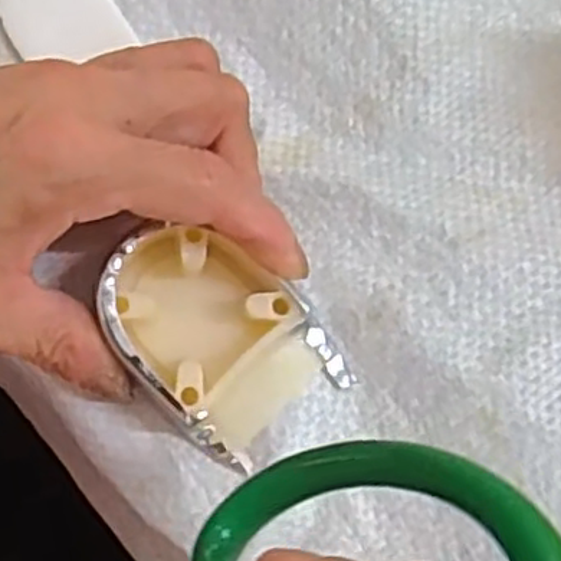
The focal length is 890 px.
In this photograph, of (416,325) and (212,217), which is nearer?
(212,217)

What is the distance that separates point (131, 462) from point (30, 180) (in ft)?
0.292

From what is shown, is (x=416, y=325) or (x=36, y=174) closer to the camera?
(x=36, y=174)

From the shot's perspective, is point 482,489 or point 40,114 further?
point 40,114

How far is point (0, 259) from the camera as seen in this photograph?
21.2cm

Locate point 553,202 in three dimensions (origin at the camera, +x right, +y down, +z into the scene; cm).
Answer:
(7.7, -2.3, 26.9)

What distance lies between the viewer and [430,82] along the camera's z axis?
27.5 centimetres

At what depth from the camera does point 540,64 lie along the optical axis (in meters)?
0.281

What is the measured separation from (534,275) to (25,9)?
17.3 centimetres

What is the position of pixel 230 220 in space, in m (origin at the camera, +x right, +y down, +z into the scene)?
(-0.012, -0.015, 0.222)

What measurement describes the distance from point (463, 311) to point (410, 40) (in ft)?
0.278

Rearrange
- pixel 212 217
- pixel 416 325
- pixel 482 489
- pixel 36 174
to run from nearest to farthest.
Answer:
pixel 482 489 → pixel 36 174 → pixel 212 217 → pixel 416 325

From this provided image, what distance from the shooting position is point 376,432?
0.825 feet

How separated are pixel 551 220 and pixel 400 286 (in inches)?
1.89

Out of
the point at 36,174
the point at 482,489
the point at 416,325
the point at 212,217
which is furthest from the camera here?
the point at 416,325

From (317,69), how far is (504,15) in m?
0.060

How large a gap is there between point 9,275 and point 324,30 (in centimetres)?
12.6

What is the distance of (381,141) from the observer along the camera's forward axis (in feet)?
0.890

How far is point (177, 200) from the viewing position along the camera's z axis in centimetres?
21.5

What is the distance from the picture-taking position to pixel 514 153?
0.273 meters

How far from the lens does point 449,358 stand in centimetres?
25.2

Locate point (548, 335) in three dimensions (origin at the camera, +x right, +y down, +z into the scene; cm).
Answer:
(7.2, 1.5, 25.5)

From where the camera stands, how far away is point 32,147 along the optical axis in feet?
0.643
